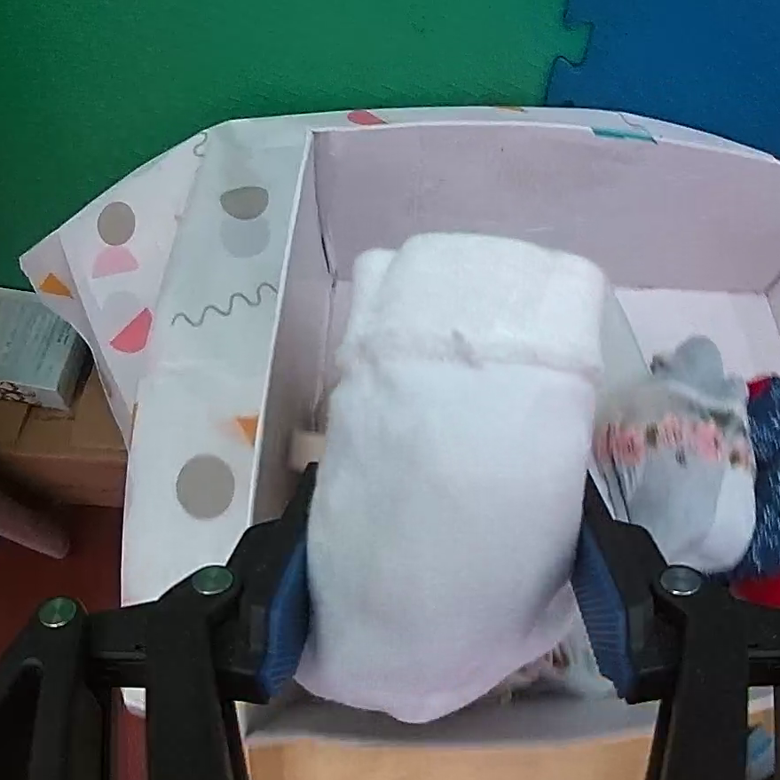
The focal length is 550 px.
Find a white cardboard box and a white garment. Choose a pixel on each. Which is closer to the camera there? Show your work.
White cardboard box: at (771, 258), depth ~ 30.2 cm
White garment: at (445, 511), depth ~ 8.6 cm
Compare the depths: 8.6 < 30.2
Answer: white garment
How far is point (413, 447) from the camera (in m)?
0.087
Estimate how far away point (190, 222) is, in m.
0.313
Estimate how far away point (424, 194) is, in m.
0.259
